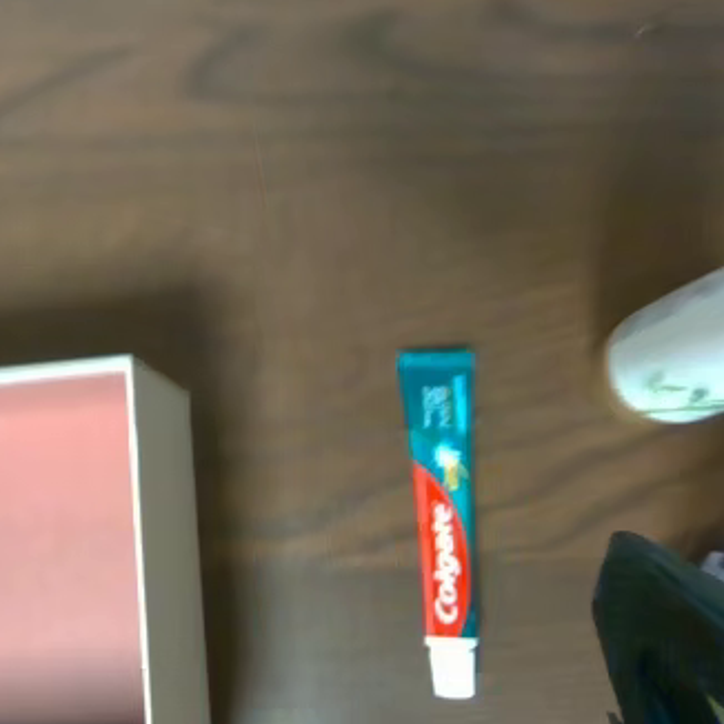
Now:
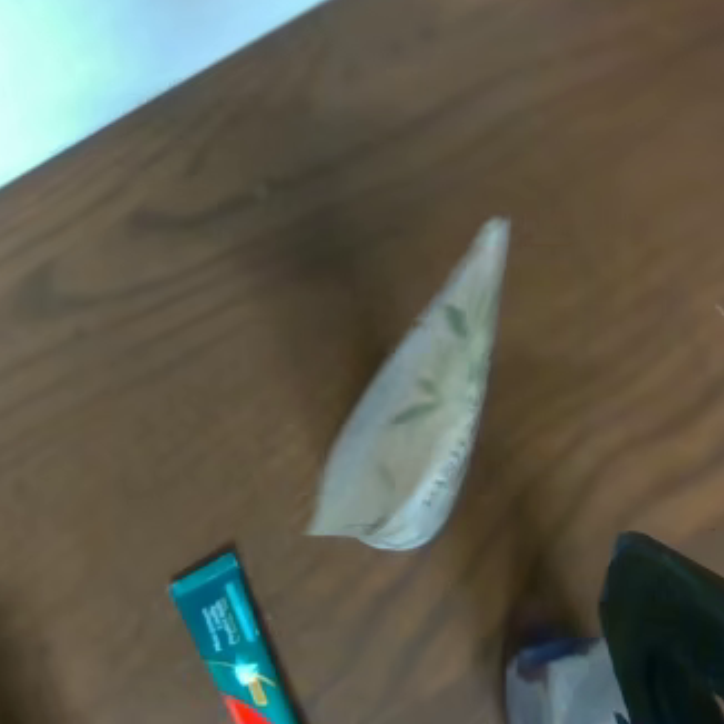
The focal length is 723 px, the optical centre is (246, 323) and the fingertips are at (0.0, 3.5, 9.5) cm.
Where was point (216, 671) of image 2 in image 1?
[416, 442]
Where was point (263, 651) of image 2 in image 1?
[467, 446]
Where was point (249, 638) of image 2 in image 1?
[461, 429]
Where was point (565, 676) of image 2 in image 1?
out of view
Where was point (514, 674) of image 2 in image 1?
[713, 567]
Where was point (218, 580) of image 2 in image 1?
[449, 369]
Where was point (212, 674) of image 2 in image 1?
[411, 442]
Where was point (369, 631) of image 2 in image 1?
[570, 477]
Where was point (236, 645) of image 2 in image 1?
[446, 429]
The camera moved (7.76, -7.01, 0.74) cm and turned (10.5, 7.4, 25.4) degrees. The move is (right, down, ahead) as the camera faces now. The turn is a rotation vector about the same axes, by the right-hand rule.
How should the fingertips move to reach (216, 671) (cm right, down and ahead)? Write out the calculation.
Match in image 1: (416, 442)
Lens distortion: small
With the camera's turn undone = (416, 442) rotated by (-10.5, -7.4, -25.4) degrees = (391, 508)
Disparity in x = 391 - 216 = 175 px
Pixels from centre = 391 - 246 = 145 px
Depth = (focal length * move right - pixels from centre * move ahead) / disparity = (723 * 7.76 - 145 * 0.74) / 175 = (5610.48 - 107.3) / 175 = 5503.18 / 175 = 31.4 cm
Right of the camera ≈ -1.3 cm
Down from the camera ≈ 15.3 cm
From the fingertips = (right, down, depth) - fingertips = (-1.3, 15.3, 31.4) - (0.0, 3.5, 9.5) = (-1.3, 11.8, 21.9) cm
Is that point where the fingertips would close? no
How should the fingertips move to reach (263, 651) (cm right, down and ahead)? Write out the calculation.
Match in image 1: (467, 446)
Lens distortion: small
With the camera's turn undone = (467, 446) rotated by (-10.5, -7.4, -25.4) degrees = (437, 488)
Disparity in x = 437 - 263 = 174 px
Pixels from centre = 437 - 246 = 191 px
Depth = (focal length * move right - pixels from centre * move ahead) / disparity = (723 * 7.76 - 191 * 0.74) / 174 = (5610.48 - 141.34) / 174 = 5469.14 / 174 = 31.4 cm
Right of the camera ≈ 0.7 cm
Down from the camera ≈ 14.4 cm
From the fingertips = (right, down, depth) - fingertips = (0.7, 14.4, 31.4) - (0.0, 3.5, 9.5) = (0.7, 10.9, 21.9) cm
Is that point where the fingertips would close? no
